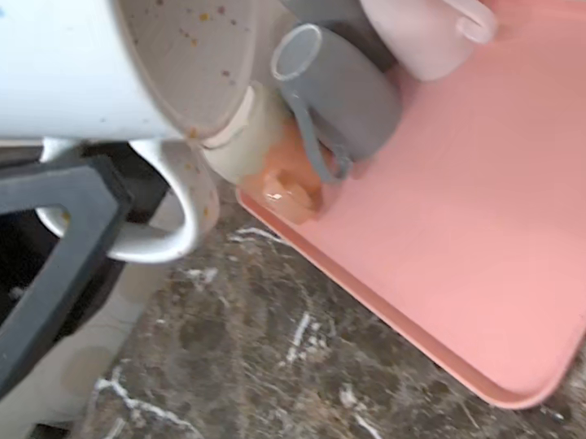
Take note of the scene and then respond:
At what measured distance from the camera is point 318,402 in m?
0.418

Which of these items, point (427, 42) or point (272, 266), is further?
point (272, 266)

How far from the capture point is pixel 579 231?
324 millimetres

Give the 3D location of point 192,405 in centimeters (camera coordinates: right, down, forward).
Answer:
(-8.3, 14.9, 51.3)

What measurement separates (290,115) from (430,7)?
144mm

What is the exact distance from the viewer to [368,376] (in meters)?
0.396

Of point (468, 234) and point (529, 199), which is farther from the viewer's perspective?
point (468, 234)

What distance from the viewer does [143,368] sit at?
586 millimetres

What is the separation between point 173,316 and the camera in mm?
588

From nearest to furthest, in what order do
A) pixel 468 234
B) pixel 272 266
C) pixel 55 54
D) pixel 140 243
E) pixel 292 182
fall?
pixel 55 54 → pixel 140 243 → pixel 468 234 → pixel 292 182 → pixel 272 266

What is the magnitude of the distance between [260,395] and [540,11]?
369 mm

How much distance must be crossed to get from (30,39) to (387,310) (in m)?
0.321

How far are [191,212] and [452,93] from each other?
342mm

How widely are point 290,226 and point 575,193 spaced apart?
26.0 cm

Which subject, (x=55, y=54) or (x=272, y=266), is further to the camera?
(x=272, y=266)

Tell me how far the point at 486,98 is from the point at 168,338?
1.233 ft

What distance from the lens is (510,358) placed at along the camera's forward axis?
326mm

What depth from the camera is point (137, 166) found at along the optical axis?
0.162 metres

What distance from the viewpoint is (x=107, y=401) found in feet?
1.991

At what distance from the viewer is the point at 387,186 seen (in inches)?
17.82

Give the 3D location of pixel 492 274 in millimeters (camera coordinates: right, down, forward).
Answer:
(135, 34, 356)

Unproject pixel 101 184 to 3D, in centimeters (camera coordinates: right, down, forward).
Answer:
(-4.9, -0.9, 15.4)

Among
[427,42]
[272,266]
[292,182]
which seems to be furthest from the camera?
[272,266]
